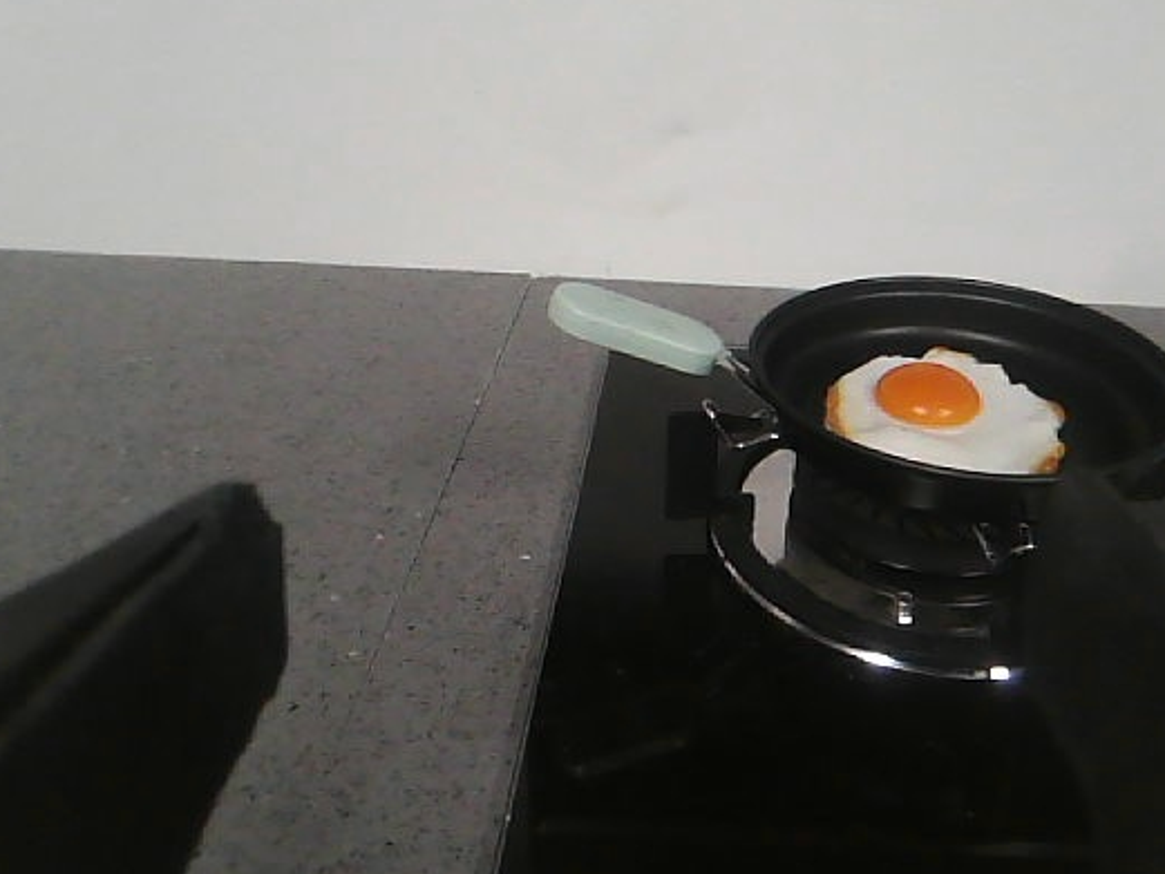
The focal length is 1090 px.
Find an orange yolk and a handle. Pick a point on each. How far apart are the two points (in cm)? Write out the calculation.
Orange yolk: pixel (924, 392), depth ≈ 42.1 cm
Handle: pixel (616, 323), depth ≈ 38.6 cm
Offset in the image plane ≈ 11.9 cm
Depth offset = 42.1 - 38.6 = 3.5 cm
Distance = √(offset in the image plane² + depth offset²) = √(11.9² + 3.5²) = 12.4 cm
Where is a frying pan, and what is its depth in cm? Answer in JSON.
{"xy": [1123, 392], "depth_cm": 43.9}
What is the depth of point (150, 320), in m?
0.631
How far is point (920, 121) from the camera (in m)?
0.663
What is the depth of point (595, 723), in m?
0.366
